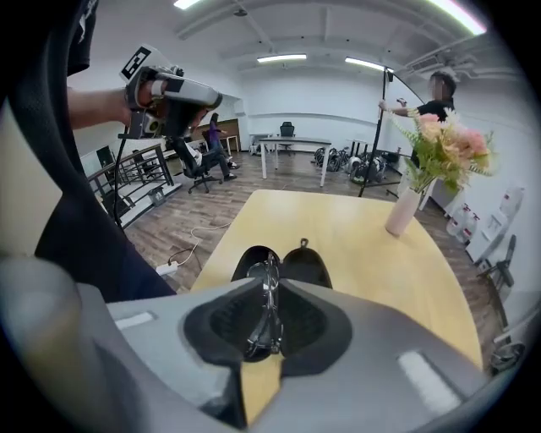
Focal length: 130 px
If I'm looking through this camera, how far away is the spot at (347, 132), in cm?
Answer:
367.2
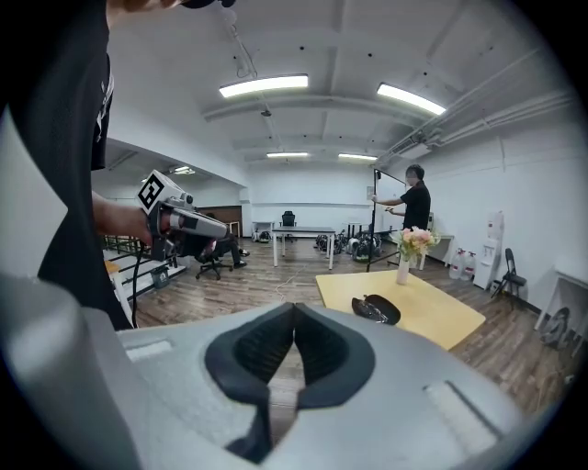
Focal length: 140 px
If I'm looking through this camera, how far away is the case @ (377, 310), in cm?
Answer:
41.7
